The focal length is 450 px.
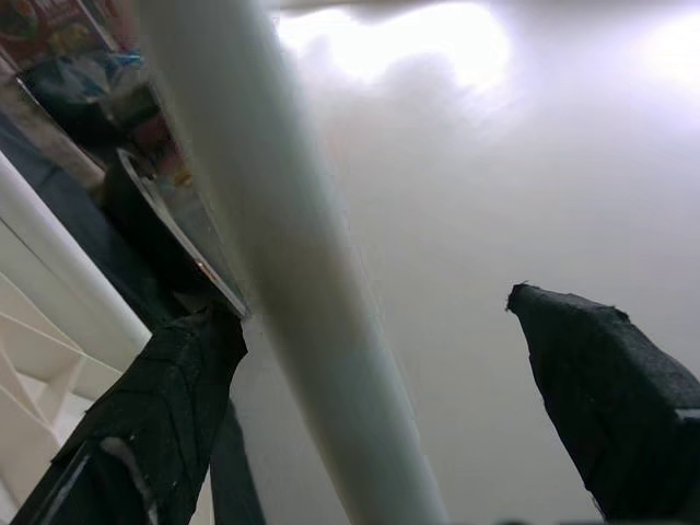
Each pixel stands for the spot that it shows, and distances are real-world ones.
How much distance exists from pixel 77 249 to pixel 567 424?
0.370 metres

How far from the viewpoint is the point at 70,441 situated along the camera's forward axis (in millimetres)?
62

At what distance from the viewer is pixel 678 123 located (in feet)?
2.785

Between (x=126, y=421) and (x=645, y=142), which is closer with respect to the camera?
(x=126, y=421)

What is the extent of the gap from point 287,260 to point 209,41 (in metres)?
0.042

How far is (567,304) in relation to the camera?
87 mm

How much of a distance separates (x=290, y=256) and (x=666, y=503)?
0.237 feet

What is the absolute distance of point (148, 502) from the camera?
6.5cm

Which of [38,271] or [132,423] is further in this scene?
[38,271]

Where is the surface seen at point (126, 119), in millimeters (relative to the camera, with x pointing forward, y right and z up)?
(889, -449, 286)

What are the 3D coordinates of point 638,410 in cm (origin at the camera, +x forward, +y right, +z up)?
(6.6, 4.3, -2.2)

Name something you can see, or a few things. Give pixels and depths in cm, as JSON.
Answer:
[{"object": "leg", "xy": [273, 251], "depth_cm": 9.1}]

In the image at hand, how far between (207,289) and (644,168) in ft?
2.736

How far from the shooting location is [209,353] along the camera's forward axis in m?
0.085

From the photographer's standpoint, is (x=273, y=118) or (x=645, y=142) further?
(x=645, y=142)

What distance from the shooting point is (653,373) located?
2.58 inches

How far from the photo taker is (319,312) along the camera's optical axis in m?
0.096

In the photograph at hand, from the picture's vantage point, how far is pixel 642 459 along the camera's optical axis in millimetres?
65
